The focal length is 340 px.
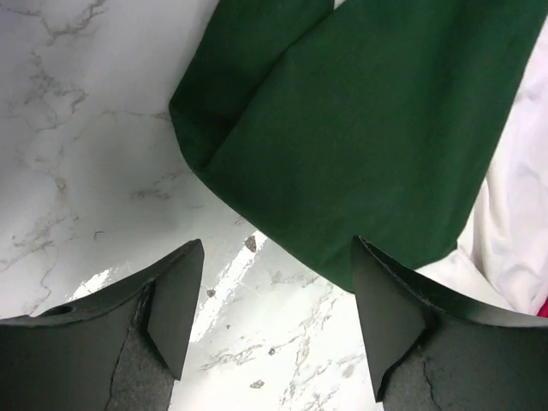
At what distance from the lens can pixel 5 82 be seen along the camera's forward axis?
0.11 m

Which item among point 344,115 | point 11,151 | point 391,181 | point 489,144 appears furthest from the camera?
point 489,144

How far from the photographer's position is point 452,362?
0.06 meters

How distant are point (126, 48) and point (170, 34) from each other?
1.8 cm

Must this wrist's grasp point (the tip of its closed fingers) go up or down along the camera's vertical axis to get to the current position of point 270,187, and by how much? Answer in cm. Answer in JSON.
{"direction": "up", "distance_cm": 2.8}

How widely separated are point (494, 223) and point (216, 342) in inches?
11.19

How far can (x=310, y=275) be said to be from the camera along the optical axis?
21.7cm

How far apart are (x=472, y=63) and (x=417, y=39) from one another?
0.05m

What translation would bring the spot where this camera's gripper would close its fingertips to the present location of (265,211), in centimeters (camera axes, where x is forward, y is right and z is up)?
(2.7, -0.5, 1.6)

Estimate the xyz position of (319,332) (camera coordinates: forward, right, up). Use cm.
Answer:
(24.0, 2.9, -9.0)

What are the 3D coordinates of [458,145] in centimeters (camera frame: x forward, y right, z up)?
(23.1, 12.5, 4.2)

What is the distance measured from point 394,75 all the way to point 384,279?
0.14m

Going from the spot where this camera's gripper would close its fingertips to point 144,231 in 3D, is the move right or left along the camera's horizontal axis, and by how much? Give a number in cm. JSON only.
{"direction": "left", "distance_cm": 5.9}

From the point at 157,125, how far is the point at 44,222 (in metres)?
0.06

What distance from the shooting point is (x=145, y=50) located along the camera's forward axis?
0.424 feet

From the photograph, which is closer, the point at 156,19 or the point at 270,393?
the point at 156,19

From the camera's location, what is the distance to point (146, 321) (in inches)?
3.43

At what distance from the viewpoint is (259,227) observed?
7.02 inches

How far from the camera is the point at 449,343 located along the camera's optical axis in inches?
2.44

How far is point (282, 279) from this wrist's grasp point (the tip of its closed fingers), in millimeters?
61

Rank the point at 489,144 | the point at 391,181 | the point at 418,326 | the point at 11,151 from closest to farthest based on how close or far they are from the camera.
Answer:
the point at 418,326 → the point at 11,151 → the point at 391,181 → the point at 489,144

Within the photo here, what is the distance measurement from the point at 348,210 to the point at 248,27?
0.11 m

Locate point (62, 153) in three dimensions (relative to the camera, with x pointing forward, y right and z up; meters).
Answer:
(0.124, -0.081, 0.020)

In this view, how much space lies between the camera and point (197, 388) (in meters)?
0.19

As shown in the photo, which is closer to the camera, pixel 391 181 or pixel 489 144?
pixel 391 181

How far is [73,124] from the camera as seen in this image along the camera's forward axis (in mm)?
124

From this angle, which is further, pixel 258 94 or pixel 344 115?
pixel 344 115
